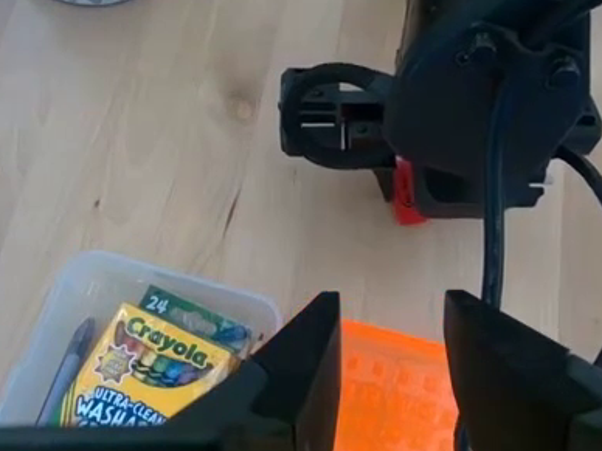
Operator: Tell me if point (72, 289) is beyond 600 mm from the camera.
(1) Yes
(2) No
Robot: (2) No
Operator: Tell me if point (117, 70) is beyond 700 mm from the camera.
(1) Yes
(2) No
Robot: (2) No
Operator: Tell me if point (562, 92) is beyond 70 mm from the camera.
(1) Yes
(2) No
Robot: (1) Yes
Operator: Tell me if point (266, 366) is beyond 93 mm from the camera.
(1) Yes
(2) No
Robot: (2) No
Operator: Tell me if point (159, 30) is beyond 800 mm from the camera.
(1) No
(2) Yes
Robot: (1) No
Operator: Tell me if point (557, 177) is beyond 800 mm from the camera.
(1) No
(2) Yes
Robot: (1) No
